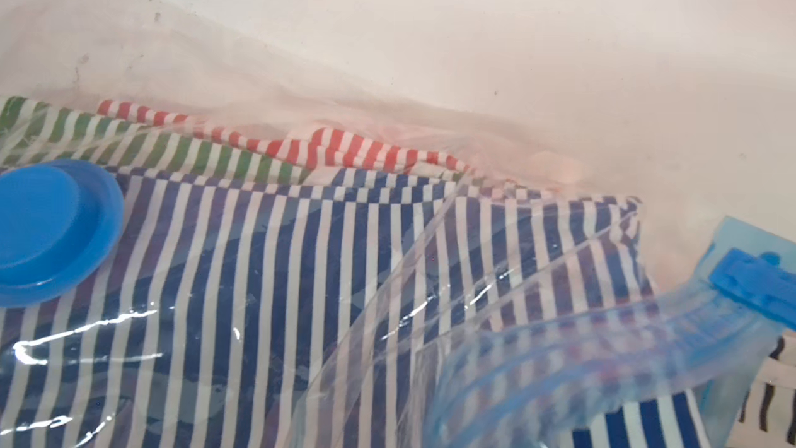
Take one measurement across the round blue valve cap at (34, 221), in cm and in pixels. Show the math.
Actual size ~ 4.5 cm
Edge pixels: (22, 167), (52, 297)
Size in the image = sqrt((52 - 22)**2 + (297 - 167)**2) = 133 px
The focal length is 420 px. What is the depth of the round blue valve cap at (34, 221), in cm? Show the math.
Depth = focal length * actual size / size in the image = 420 * 4.5 / 133 = 14.2 cm
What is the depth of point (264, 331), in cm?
16.5
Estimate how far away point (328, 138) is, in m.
0.219
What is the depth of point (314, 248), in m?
0.176
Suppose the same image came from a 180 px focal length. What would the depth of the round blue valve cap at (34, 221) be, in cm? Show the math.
Depth = focal length * actual size / size in the image = 180 * 4.5 / 133 = 6.1 cm
